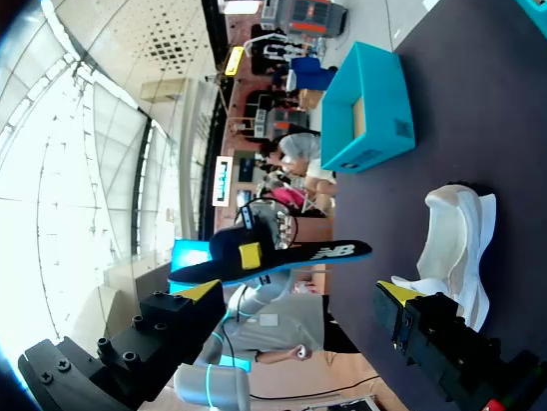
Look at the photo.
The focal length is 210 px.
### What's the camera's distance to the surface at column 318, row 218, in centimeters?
330.1 cm.

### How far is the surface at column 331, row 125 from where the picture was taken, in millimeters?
753 mm.

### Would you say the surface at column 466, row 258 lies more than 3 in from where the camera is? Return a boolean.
True

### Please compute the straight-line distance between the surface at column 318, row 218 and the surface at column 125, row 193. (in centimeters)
499.2 cm.

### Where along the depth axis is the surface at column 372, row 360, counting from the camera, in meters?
0.471 m.

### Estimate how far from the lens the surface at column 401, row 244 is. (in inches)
17.4 in.

